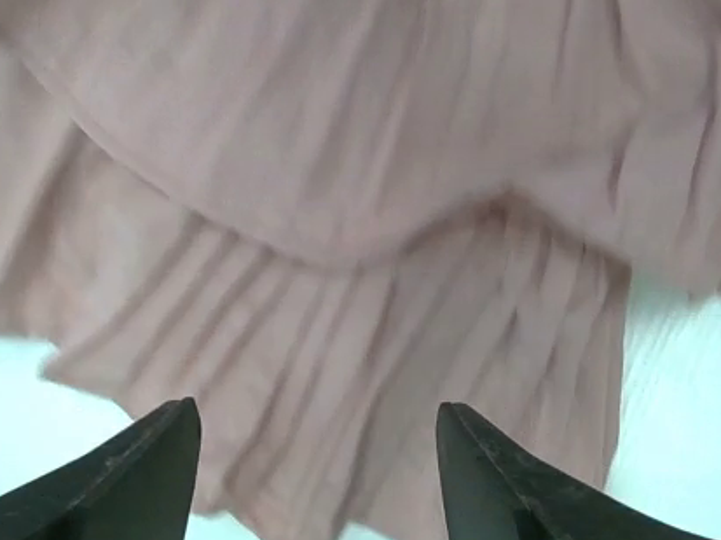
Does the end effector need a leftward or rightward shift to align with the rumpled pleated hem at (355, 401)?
Should be right.

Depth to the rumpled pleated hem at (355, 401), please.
Its depth is about 10.5 inches.

